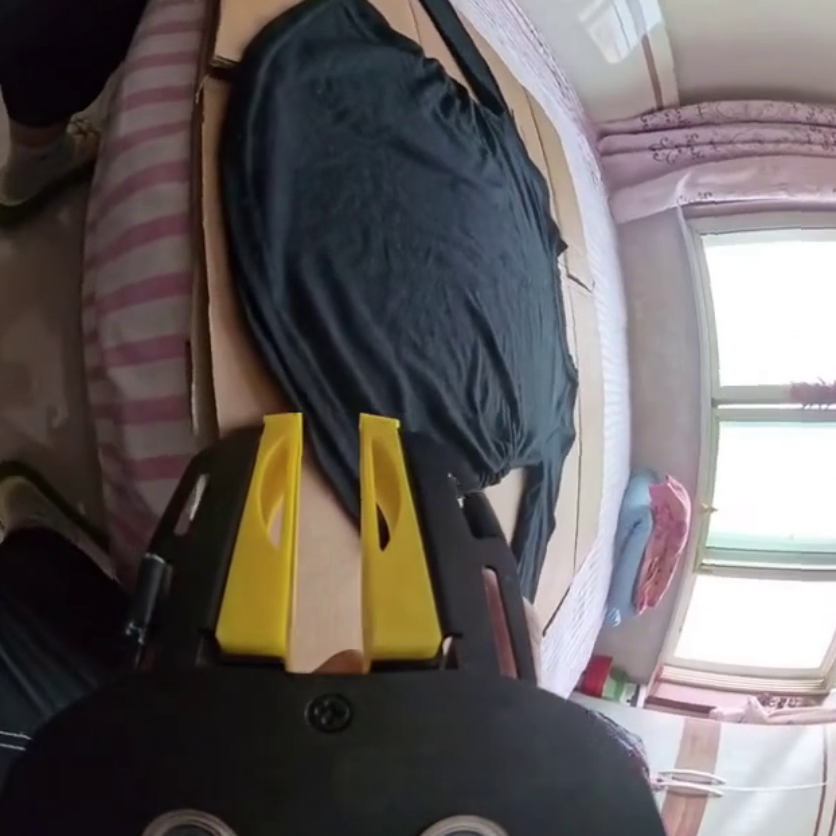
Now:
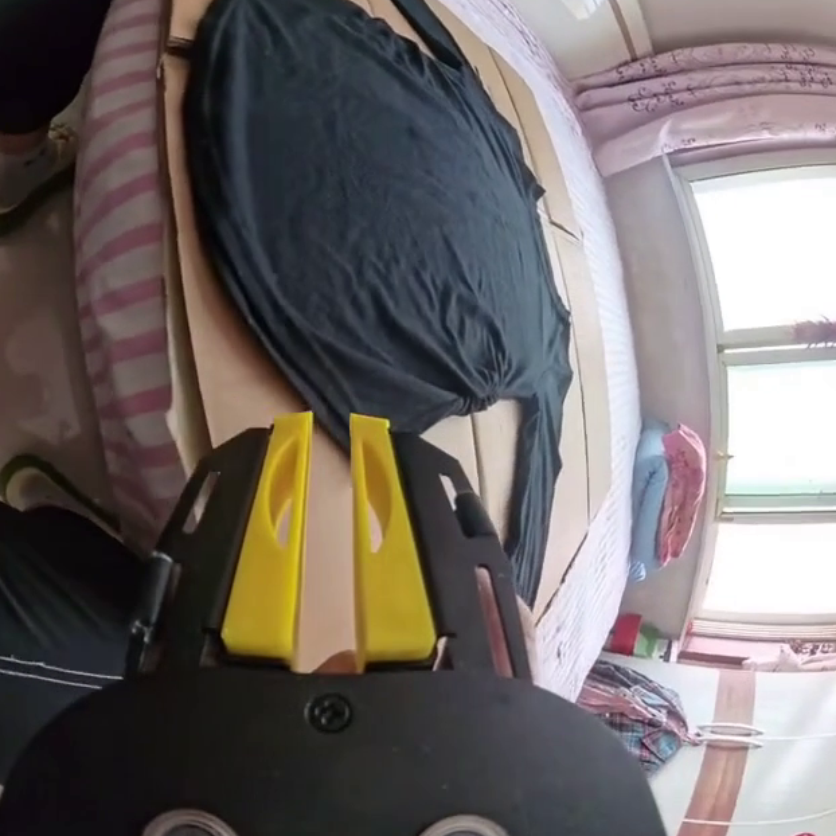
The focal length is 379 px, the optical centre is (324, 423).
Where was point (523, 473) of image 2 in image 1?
[521, 539]
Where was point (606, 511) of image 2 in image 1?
[590, 560]
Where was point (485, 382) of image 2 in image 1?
[501, 455]
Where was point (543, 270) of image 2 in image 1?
[558, 329]
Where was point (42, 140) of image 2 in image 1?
[60, 135]
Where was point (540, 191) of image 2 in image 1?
[563, 245]
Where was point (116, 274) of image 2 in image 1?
[132, 326]
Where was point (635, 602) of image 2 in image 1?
[607, 646]
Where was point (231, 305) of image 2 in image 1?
[264, 387]
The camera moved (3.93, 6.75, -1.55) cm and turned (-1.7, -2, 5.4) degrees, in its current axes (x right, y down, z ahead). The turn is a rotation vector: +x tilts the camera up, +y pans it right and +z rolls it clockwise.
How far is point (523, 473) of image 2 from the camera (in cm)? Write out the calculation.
Same point in image 1: (521, 539)
Lens distortion: too large to triangulate
Estimated depth: about 64.1 cm
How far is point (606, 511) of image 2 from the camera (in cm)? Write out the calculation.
Same point in image 1: (590, 560)
Lens distortion: too large to triangulate
Estimated depth: about 137.2 cm
